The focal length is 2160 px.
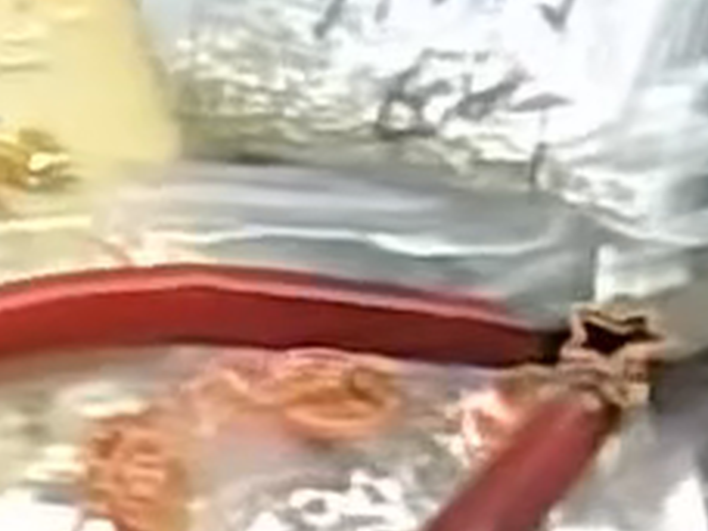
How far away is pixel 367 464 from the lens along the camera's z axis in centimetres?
25.1

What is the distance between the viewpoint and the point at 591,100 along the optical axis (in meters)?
0.279

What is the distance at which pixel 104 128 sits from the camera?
0.977 ft

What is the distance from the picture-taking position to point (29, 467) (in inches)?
9.82

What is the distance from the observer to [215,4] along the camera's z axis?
305mm

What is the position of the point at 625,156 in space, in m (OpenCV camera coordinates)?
(0.035, -0.014, 0.277)

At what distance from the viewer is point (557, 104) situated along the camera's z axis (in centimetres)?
28.0

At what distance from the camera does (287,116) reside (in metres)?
0.294

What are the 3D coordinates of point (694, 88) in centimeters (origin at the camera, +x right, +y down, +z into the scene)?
(4.4, -2.3, 27.9)

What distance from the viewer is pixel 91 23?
315mm

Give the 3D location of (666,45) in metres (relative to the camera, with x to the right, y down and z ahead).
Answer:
(0.040, -0.028, 0.280)

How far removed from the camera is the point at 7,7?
314 millimetres
